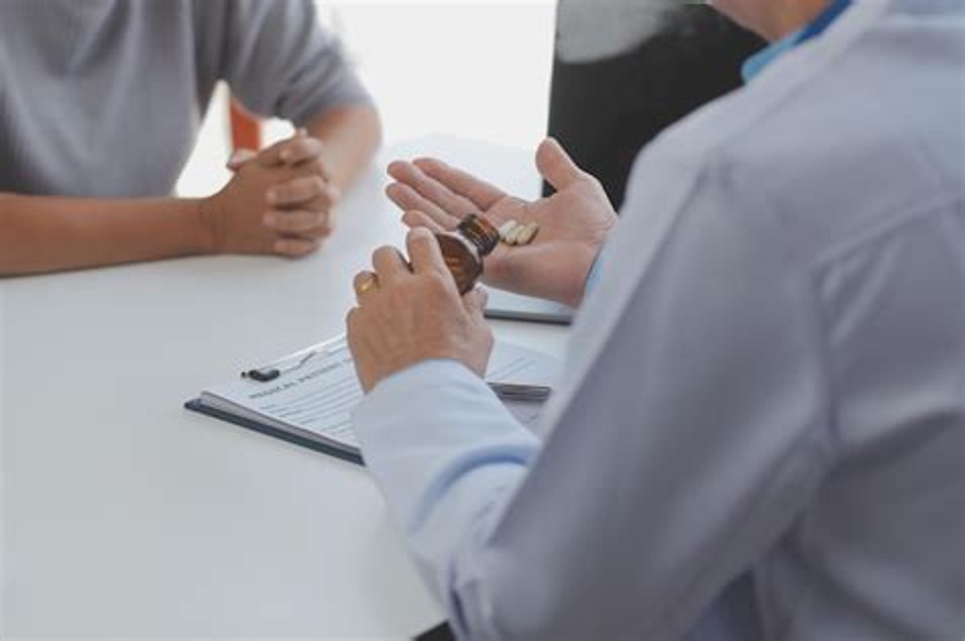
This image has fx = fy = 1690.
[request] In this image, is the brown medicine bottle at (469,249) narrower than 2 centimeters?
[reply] no
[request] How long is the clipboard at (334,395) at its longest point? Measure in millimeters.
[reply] 298 millimeters
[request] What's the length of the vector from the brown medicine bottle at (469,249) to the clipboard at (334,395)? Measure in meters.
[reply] 0.171 meters
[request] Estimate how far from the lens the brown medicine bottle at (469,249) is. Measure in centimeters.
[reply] 131.2 centimeters
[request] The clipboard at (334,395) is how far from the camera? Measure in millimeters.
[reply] 1374 millimeters
